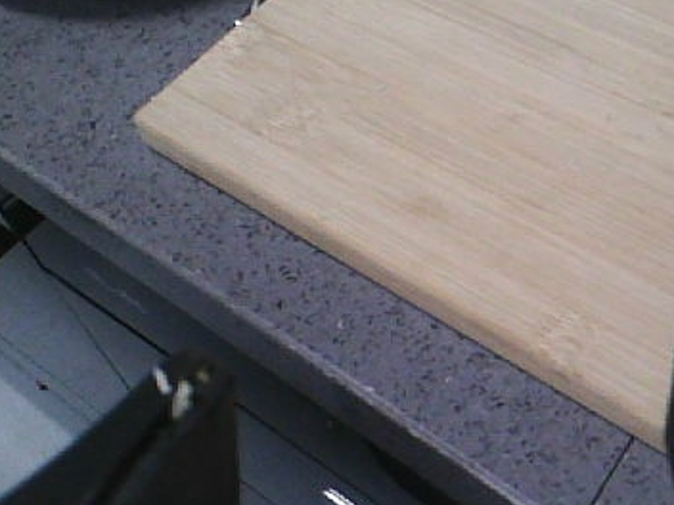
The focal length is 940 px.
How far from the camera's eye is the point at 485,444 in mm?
295

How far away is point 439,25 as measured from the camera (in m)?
0.38

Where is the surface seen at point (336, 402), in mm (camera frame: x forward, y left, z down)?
(324, 0, 50)

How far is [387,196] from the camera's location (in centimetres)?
33.3

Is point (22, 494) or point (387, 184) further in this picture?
point (387, 184)

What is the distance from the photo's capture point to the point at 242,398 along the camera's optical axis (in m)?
0.53

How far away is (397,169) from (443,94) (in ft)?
0.13

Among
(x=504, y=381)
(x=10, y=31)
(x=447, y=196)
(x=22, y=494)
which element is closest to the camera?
(x=22, y=494)

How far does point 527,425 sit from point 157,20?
0.24 metres

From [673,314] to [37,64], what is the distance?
283 mm

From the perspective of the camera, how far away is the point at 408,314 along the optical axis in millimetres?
323

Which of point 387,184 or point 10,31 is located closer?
point 387,184

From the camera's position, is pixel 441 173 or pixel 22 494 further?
pixel 441 173

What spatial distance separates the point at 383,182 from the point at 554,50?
91 millimetres

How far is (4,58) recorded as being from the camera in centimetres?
42.0

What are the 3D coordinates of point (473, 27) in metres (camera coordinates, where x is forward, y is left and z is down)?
(0.372, -0.055, -0.091)

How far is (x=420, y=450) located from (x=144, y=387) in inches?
8.24

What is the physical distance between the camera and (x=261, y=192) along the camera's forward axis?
1.131ft

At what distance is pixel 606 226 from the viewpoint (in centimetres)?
31.3

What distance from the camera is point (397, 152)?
13.51 inches

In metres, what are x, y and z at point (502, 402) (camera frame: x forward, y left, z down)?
(0.302, -0.053, 0.047)

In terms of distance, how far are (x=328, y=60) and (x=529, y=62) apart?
0.08 metres

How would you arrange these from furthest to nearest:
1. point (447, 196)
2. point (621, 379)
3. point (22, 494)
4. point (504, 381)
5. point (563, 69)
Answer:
point (563, 69), point (447, 196), point (504, 381), point (621, 379), point (22, 494)
